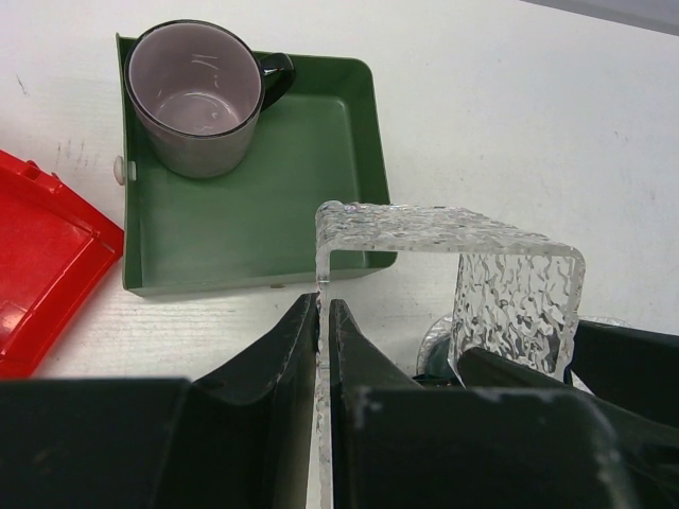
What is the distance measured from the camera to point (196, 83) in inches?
13.38

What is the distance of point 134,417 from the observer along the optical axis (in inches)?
1.26

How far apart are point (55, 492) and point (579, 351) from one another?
0.18 meters

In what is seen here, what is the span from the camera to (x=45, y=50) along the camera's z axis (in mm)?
336

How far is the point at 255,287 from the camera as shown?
34.9cm

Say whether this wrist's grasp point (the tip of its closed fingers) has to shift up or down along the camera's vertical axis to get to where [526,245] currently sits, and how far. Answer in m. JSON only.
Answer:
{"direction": "up", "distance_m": 0.021}

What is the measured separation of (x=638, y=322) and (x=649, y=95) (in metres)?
0.31

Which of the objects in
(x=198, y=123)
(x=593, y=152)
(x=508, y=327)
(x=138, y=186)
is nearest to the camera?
(x=508, y=327)

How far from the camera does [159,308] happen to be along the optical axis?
0.33 metres

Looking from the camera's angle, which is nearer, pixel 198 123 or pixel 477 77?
pixel 198 123

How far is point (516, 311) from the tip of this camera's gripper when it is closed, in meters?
0.07

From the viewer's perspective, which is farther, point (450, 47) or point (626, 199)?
point (626, 199)

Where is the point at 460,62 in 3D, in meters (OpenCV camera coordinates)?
(0.139, -0.222, 0.465)

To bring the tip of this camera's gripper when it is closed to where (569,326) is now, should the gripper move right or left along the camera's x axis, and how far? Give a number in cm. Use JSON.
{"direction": "right", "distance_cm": 7.9}

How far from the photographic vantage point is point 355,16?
0.43m

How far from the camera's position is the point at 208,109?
0.35 m

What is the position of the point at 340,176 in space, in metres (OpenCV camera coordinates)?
(0.003, -0.077, 0.389)

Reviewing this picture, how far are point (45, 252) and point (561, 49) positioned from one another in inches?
23.63

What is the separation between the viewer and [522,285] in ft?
0.50

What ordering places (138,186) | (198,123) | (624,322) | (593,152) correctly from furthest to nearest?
(593,152), (624,322), (198,123), (138,186)

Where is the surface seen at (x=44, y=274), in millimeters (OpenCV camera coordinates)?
(-213, 11, 300)

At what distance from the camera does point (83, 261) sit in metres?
0.28

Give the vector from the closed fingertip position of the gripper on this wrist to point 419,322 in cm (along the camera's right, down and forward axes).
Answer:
(8.1, 4.2, 23.8)

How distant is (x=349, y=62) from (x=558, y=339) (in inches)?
11.74

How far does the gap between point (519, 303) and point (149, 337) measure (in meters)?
0.27

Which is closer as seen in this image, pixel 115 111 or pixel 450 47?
pixel 115 111

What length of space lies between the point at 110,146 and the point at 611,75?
1.954 ft
